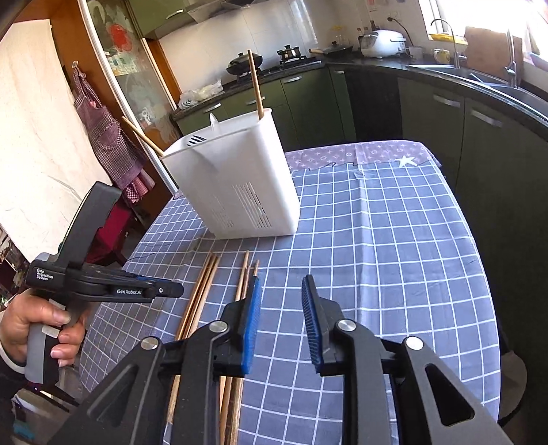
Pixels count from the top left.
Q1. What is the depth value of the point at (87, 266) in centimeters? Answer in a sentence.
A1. The range from the camera to the point at (87, 266) is 13.3 centimeters.

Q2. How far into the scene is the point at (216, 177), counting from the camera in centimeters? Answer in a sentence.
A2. The point at (216, 177) sits 25.2 centimeters from the camera.

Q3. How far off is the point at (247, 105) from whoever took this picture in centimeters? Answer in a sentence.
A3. The z-distance from the camera to the point at (247, 105) is 157.0 centimeters.

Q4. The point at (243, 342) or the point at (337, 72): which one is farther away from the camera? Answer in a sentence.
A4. Seen from the camera, of the point at (243, 342) and the point at (337, 72) the further one is the point at (337, 72).

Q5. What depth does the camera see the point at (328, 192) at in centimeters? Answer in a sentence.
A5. Measured from the camera, the point at (328, 192) is 34.6 centimeters away.

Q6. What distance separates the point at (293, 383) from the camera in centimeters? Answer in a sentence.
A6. The point at (293, 383) is at a depth of 16.5 centimeters.

